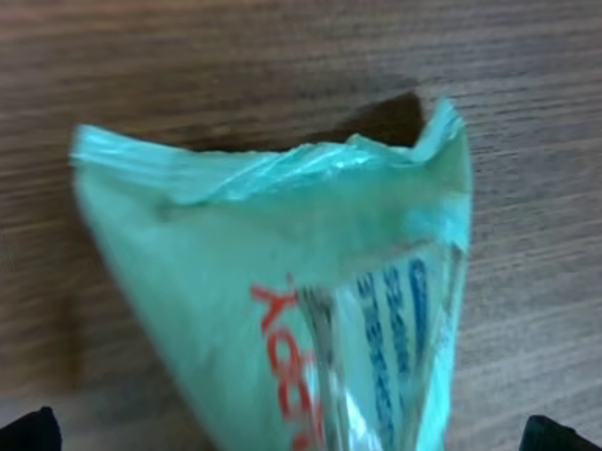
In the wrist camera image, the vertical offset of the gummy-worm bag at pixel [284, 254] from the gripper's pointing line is 0.035 m up.
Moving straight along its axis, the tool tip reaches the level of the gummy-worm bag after 0.006 m.
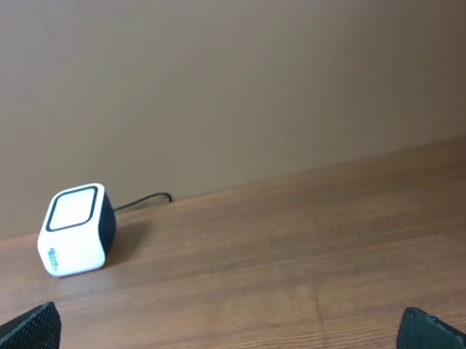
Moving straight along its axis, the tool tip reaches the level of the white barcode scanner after 0.346 m.
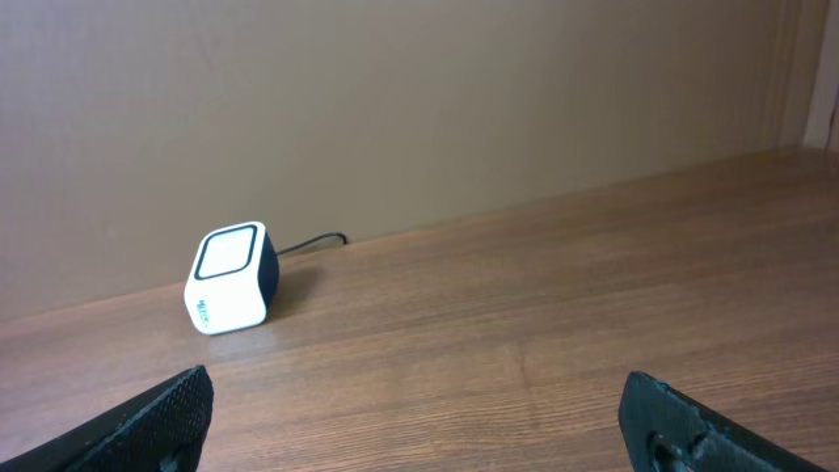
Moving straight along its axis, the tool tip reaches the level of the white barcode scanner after 0.346 m.
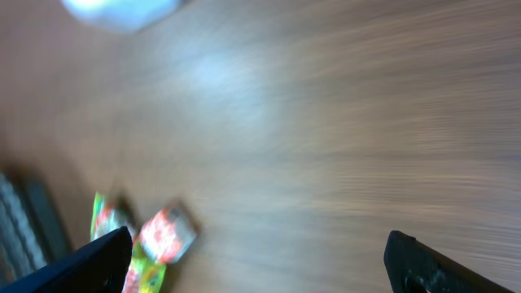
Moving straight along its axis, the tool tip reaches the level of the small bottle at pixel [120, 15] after 0.205 m.
